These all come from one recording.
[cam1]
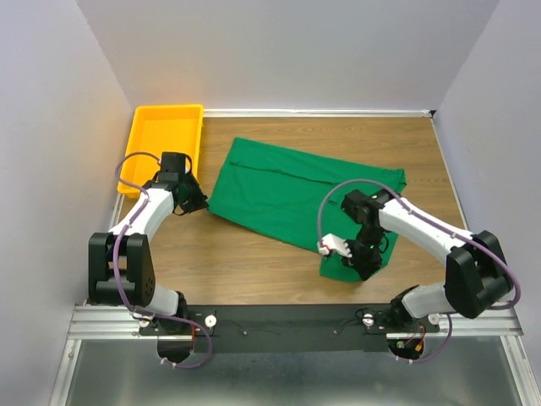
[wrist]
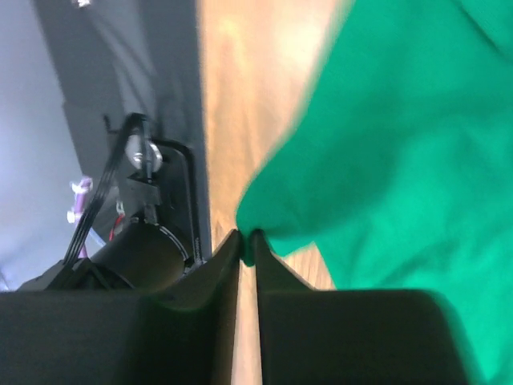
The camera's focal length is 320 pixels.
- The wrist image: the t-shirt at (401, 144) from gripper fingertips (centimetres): 8.9
